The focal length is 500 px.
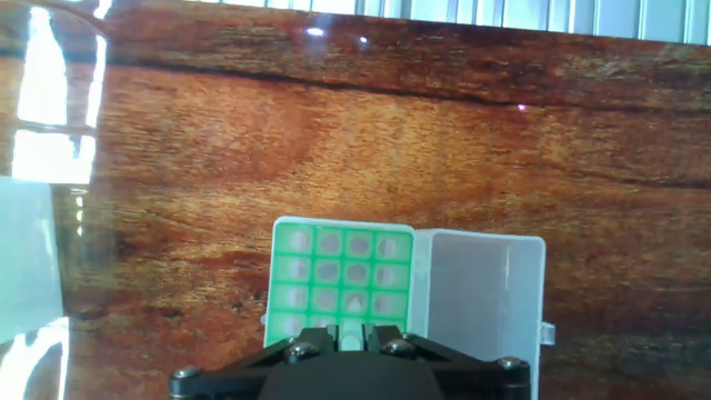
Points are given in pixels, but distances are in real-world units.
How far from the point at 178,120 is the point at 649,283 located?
1.405ft

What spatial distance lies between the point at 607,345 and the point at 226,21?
1.409 ft

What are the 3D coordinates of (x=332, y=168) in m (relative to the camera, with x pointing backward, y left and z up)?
(-0.435, 0.023, 0.024)

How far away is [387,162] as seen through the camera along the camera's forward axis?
1.425ft

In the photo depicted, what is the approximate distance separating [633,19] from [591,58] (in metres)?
0.051

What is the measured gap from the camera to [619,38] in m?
0.433

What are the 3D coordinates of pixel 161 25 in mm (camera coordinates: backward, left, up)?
(-438, 171, 148)

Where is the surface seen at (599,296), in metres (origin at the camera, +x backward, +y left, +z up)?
(-0.431, -0.205, -0.086)

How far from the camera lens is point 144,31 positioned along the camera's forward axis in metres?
0.438

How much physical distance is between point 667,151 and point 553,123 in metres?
0.099

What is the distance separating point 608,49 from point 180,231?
40.1 cm

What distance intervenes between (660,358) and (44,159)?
0.557 metres

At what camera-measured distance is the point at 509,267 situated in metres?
0.421

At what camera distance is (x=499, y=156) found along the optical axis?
1.421 feet

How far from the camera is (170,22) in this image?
438mm

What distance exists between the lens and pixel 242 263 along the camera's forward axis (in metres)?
0.435

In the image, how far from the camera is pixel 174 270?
436 millimetres

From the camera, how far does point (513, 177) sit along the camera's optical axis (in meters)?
0.433
